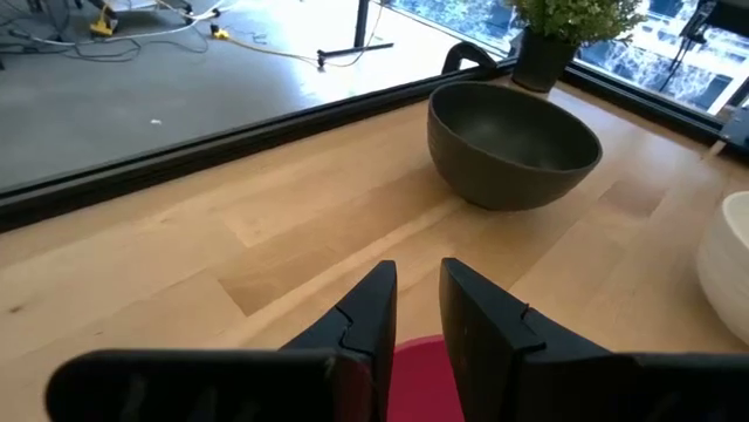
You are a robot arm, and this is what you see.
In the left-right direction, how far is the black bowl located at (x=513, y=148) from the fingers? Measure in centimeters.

13 cm right.

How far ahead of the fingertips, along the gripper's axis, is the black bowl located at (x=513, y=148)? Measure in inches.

12 in.

